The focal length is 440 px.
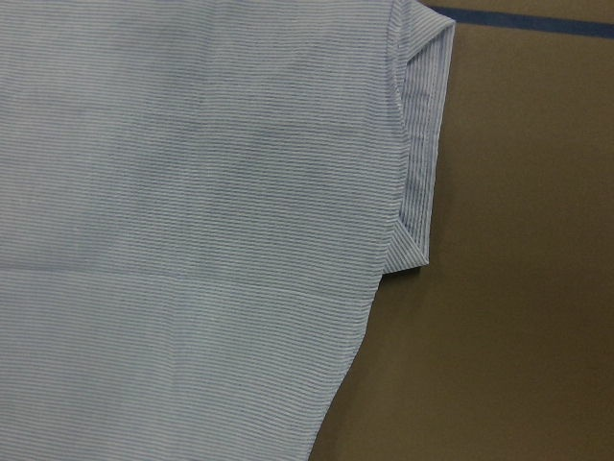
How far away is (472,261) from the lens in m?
0.29

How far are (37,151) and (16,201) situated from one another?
0.04 meters

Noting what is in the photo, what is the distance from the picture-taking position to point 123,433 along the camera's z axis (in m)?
0.29

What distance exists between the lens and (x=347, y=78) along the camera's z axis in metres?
0.29

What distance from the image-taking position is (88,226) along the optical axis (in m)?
0.30

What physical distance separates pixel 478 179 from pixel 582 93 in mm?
89

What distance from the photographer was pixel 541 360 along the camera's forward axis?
0.28 metres

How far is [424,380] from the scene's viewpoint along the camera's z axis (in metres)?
0.29

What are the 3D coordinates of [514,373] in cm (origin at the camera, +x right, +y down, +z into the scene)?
(13.3, 9.3, 28.5)

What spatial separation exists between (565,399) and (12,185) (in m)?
0.39

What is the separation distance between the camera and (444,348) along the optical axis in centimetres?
28.9

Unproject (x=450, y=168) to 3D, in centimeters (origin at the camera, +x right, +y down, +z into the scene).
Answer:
(9.4, -4.0, 29.4)

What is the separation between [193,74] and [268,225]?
0.375ft

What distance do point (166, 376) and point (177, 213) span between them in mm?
109

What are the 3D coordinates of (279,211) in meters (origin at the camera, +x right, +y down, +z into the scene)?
(-0.019, -0.011, 0.290)

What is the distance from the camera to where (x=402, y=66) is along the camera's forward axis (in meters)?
0.29

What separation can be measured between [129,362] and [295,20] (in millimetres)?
256

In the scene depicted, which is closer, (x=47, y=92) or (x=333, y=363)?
(x=333, y=363)

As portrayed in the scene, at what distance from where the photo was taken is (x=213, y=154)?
0.957 feet
